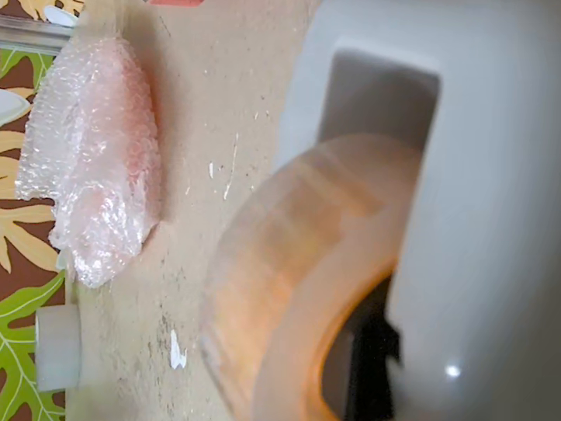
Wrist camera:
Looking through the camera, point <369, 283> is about 0.063 m away.
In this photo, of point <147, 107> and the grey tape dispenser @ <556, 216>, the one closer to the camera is the grey tape dispenser @ <556, 216>.
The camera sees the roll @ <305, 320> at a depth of 0.062 m.
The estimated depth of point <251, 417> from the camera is 0.064 m.
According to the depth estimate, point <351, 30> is 0.071 m from the camera.
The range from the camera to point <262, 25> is 0.204 m.
